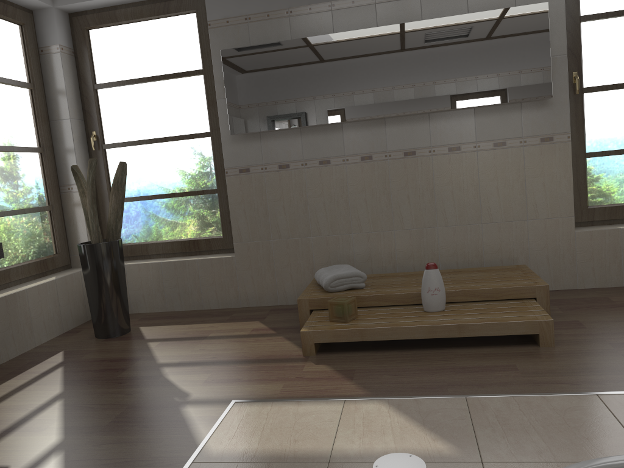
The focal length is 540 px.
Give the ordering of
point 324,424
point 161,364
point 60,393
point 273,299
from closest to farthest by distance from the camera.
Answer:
point 324,424
point 60,393
point 161,364
point 273,299

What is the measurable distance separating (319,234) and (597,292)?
1.92 meters

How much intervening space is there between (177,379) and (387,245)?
71.2 inches

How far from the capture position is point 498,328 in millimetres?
2716

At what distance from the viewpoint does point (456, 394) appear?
2253 millimetres

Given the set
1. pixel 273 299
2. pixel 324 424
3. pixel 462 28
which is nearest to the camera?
pixel 324 424

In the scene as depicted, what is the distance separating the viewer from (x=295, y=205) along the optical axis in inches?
157

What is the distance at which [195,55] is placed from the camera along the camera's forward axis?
4157 mm

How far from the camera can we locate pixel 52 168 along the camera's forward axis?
4.19 m

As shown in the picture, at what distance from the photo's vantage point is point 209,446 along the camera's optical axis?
6.63ft

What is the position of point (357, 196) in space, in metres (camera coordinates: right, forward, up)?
(0.33, 3.89, 0.27)

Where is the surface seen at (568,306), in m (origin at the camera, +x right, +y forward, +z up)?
(1.58, 3.33, -0.45)

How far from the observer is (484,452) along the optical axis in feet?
5.89

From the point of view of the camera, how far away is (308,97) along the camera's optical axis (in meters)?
3.78

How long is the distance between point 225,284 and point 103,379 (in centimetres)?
142

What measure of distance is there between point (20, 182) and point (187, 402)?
7.78ft

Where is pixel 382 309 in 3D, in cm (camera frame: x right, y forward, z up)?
(41, 317, -44)

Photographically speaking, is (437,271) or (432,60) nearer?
(437,271)

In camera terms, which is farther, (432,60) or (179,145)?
(179,145)

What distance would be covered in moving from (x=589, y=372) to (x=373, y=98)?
7.19 ft

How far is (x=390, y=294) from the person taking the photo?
319cm

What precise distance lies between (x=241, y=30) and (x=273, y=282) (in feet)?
6.07
